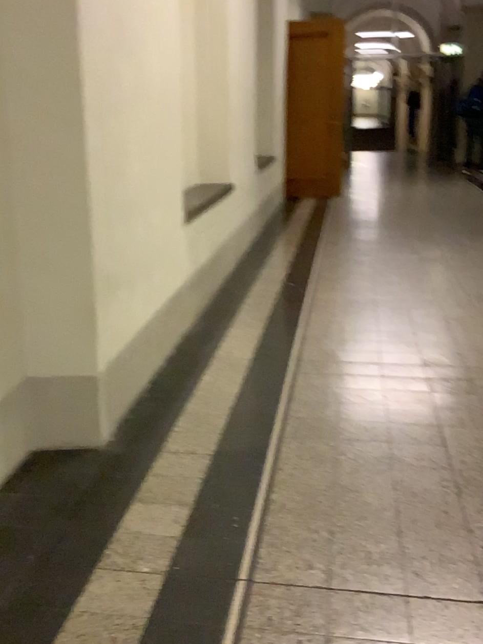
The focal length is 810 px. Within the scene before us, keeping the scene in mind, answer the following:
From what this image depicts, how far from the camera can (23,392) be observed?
2.97m

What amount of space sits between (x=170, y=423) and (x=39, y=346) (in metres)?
0.69

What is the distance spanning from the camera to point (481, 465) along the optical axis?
301 cm

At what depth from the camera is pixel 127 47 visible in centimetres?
336

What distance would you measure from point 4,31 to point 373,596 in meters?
2.14

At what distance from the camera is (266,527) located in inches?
100.0

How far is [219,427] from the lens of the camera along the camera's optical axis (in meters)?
3.36

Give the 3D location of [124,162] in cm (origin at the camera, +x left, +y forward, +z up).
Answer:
(49, 337, 67)

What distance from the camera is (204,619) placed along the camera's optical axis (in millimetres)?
2071

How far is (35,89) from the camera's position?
9.16ft

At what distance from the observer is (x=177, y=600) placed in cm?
216

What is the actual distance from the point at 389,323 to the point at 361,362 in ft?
2.55

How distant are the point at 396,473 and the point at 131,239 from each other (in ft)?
4.86

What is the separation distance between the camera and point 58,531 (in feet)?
8.19

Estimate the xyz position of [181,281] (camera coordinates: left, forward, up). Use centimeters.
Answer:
(33, 444, 22)

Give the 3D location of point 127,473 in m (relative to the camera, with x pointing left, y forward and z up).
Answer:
(0.41, 2.92, -0.54)
